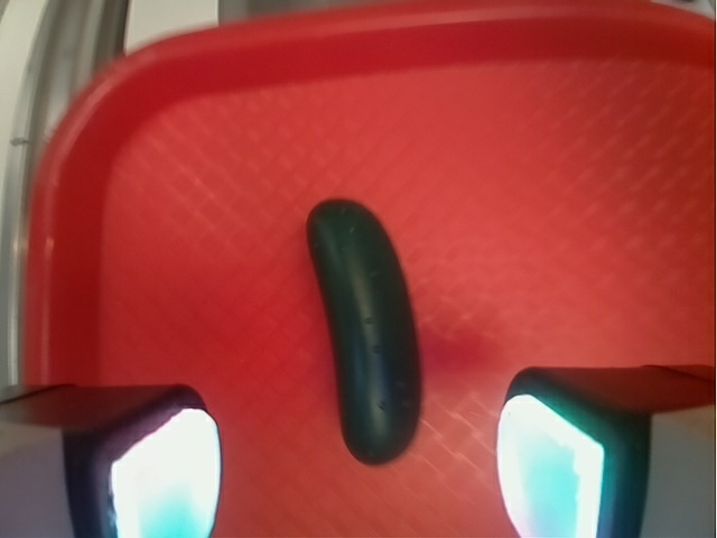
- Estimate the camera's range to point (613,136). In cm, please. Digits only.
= 12.1
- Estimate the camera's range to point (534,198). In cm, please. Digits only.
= 12.1
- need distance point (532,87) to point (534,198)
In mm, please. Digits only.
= 41
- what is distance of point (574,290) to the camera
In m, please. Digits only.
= 0.117
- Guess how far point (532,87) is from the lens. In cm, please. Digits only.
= 12.5
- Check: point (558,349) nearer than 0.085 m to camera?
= nope
